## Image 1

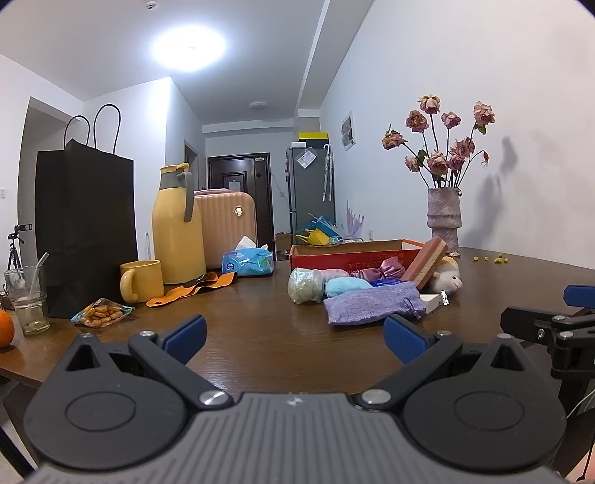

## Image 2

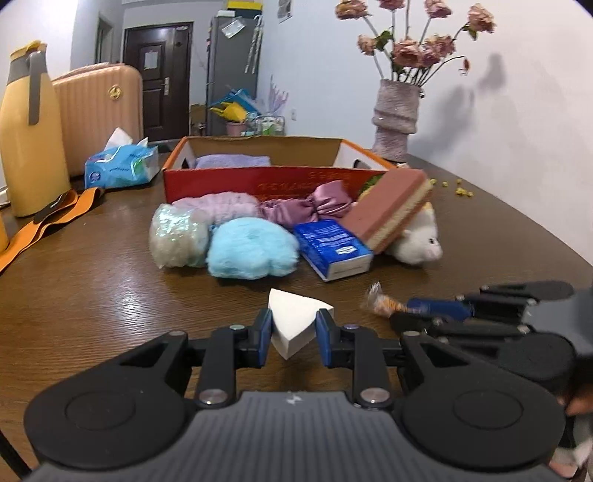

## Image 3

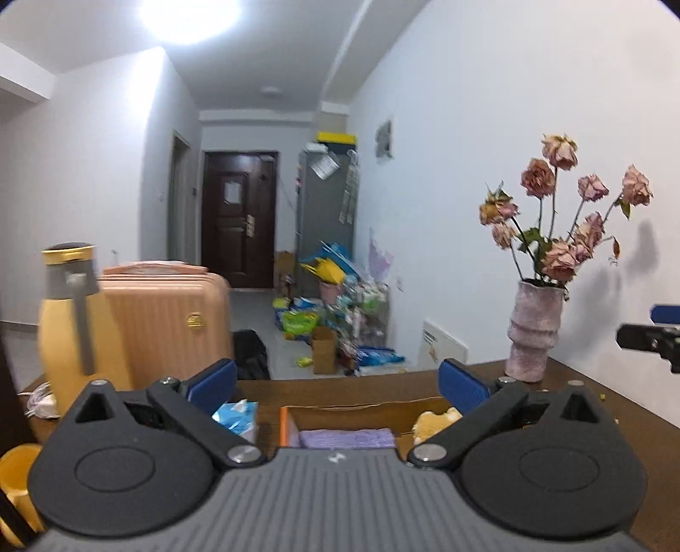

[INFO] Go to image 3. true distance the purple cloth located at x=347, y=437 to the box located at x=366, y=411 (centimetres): 5.6
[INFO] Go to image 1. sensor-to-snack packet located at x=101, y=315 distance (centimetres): 36.7
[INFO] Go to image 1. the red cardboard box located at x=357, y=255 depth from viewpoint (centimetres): 54.8
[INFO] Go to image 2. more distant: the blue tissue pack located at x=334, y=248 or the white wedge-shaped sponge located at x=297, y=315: blue tissue pack
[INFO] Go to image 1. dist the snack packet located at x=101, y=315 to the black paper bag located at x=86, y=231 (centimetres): 15.4
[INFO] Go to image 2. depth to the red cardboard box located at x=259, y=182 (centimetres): 32.2
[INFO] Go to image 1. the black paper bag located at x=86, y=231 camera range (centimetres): 39.4
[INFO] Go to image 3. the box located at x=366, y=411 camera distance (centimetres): 45.8
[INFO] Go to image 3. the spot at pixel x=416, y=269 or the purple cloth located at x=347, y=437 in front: purple cloth located at x=347, y=437
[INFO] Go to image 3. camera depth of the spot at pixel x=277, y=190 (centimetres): 444.6
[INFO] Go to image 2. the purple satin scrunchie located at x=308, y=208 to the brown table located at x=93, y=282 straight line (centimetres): 24.3
